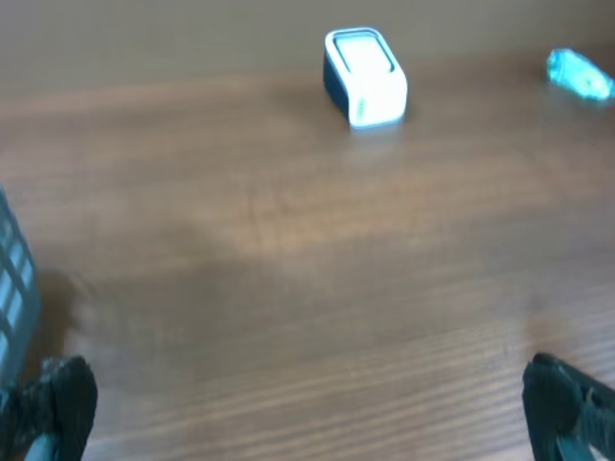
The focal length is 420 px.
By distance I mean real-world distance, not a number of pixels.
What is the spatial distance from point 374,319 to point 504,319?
11.7 cm

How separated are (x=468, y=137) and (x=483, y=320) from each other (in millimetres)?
297

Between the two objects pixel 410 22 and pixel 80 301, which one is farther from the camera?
pixel 410 22

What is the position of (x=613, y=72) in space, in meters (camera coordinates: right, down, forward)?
(0.547, -0.283, 0.731)

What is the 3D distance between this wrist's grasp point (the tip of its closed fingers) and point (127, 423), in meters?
0.261

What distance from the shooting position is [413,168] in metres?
0.515

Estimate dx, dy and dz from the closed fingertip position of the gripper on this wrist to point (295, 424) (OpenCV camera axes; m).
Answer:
(-0.009, 0.107, 0.205)

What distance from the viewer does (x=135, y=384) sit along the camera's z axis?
316mm

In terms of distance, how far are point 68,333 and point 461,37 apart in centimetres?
75.1

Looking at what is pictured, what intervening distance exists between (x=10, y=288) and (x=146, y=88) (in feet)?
1.375

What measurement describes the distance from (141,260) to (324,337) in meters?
0.191

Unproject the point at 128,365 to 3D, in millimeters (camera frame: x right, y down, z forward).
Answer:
(-141, 106, 327)

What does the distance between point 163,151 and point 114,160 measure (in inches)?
2.28

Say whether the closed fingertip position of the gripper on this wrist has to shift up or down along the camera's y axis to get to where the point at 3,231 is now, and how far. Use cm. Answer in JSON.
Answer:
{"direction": "up", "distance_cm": 3.3}

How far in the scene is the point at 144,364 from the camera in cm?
32.8

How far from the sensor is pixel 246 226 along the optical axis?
1.430 feet

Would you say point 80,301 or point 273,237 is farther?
point 273,237

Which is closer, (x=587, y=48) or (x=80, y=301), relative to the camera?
(x=80, y=301)

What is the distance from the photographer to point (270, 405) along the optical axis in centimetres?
30.9

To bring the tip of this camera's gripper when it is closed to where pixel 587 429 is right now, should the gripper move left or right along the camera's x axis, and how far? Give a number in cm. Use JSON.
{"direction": "right", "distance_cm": 4.9}

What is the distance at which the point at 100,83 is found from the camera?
0.624m

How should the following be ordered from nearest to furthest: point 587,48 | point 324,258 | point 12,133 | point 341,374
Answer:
1. point 341,374
2. point 324,258
3. point 12,133
4. point 587,48

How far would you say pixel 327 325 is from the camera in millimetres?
357

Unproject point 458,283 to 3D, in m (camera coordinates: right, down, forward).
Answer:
(0.143, 0.051, 0.393)

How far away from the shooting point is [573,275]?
0.405m

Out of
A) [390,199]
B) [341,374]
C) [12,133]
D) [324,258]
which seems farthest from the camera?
[12,133]

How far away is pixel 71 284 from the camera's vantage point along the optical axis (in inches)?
14.84
